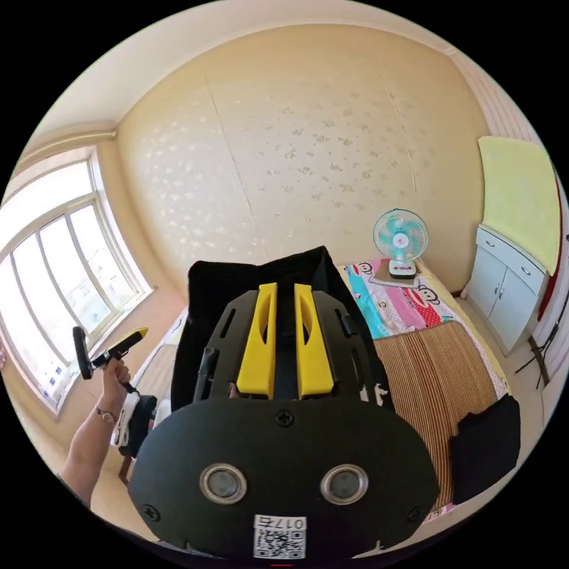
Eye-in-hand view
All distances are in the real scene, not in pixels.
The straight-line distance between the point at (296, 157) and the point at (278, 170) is 14 centimetres.
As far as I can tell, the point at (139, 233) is 147 centimetres from the camera.
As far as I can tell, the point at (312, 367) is 7 centimetres from the camera.
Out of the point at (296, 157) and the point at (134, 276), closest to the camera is the point at (296, 157).
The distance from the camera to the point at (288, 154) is 84 centimetres.
